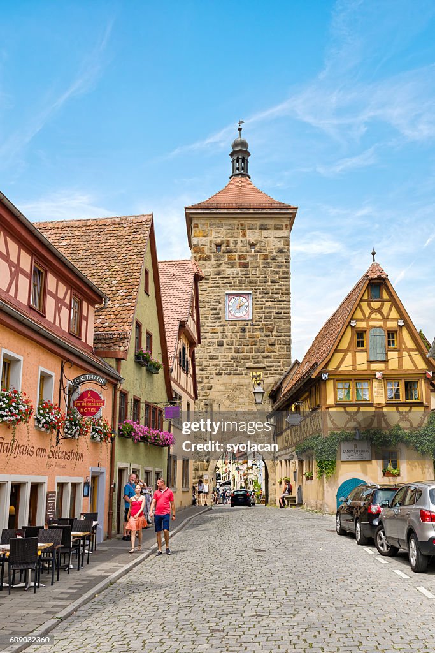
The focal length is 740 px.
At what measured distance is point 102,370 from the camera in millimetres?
18547

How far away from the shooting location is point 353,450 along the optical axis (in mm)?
29891

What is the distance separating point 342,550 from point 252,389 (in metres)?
28.8

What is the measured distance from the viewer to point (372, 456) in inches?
1175

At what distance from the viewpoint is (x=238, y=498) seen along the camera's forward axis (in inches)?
1876

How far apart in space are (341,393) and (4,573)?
68.1 feet

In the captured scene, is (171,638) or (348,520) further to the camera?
(348,520)

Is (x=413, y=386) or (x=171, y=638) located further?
(x=413, y=386)

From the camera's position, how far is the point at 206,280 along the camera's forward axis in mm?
46812

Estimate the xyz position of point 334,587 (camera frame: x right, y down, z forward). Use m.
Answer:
(1.71, 3.81, 10.77)

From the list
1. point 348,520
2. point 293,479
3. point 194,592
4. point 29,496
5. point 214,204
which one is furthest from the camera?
point 214,204

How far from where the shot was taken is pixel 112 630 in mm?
8062

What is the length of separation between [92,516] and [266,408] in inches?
1208

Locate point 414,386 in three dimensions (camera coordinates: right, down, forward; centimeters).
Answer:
(830, 253, 3102)

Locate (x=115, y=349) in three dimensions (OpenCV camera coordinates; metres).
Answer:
(-2.84, 0.65, 20.55)

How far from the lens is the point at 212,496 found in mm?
48969

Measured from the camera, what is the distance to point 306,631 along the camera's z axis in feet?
25.4

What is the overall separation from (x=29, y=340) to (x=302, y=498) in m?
24.7

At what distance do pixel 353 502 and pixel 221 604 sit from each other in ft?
32.5

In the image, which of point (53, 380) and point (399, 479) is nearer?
point (53, 380)

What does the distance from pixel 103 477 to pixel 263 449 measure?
97.5ft

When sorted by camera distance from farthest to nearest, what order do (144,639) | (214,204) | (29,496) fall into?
(214,204), (29,496), (144,639)

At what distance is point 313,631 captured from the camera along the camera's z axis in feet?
25.4
